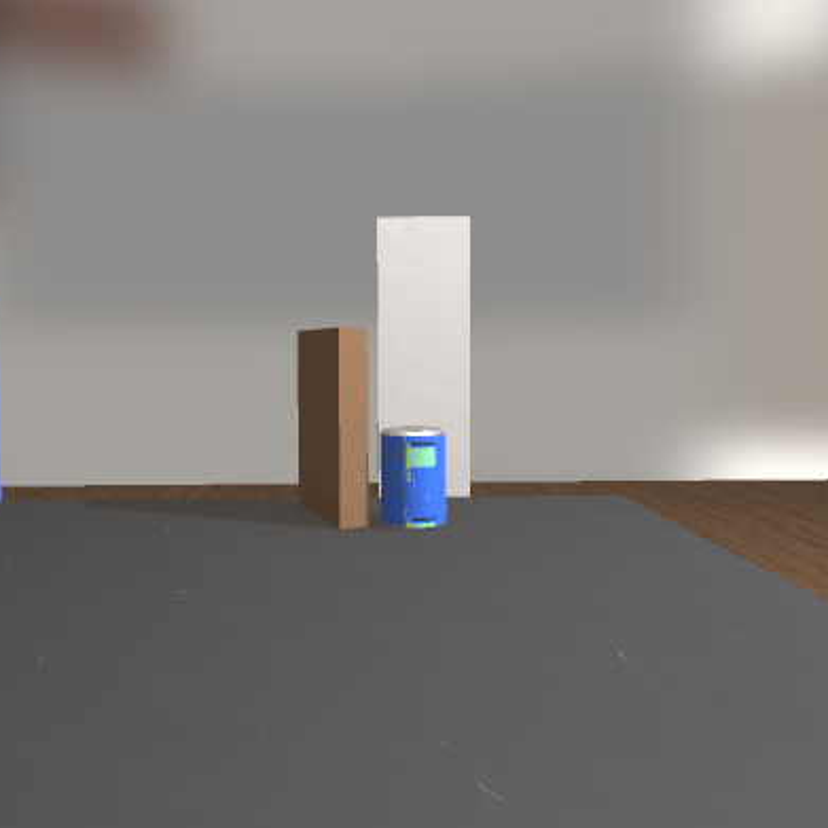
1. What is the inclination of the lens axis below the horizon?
5°
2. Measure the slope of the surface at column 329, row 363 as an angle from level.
90°
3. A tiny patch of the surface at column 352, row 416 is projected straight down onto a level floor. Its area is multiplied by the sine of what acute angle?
0°
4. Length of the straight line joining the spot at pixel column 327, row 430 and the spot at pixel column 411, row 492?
12.4 centimetres
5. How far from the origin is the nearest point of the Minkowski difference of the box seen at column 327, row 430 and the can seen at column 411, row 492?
1.6 centimetres
